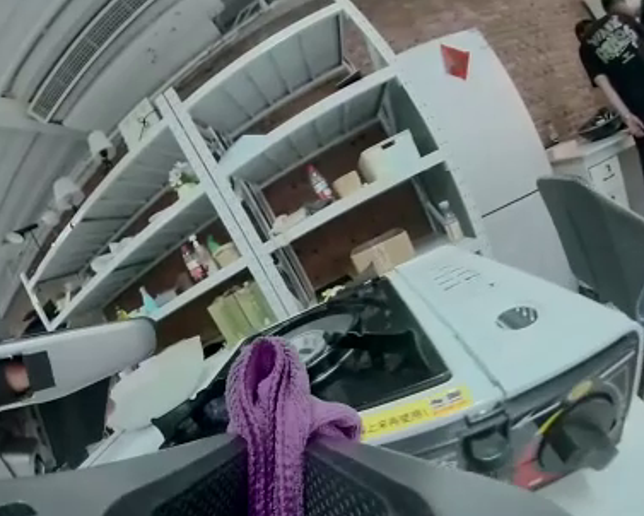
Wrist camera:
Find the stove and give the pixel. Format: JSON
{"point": [477, 330]}
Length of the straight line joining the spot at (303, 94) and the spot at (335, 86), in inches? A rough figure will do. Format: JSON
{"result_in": 9}
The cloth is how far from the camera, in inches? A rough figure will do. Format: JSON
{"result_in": 3}
